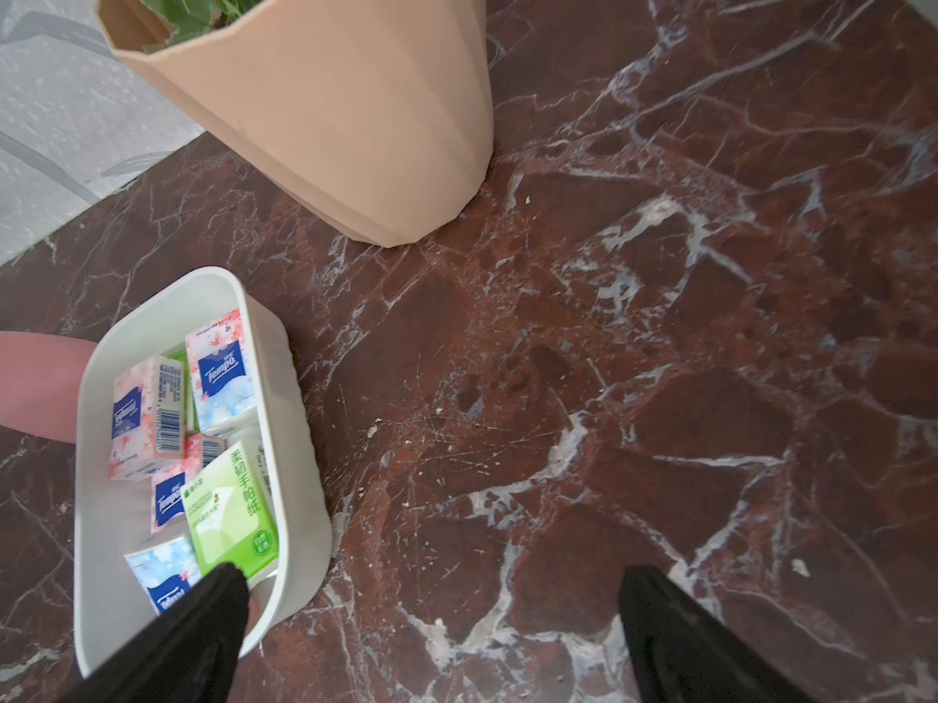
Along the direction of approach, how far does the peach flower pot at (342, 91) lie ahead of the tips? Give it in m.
0.148 meters more.

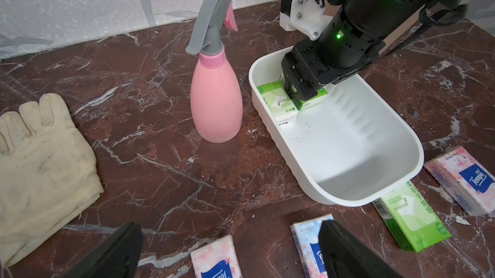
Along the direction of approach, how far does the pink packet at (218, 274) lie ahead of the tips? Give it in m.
0.052 meters more.

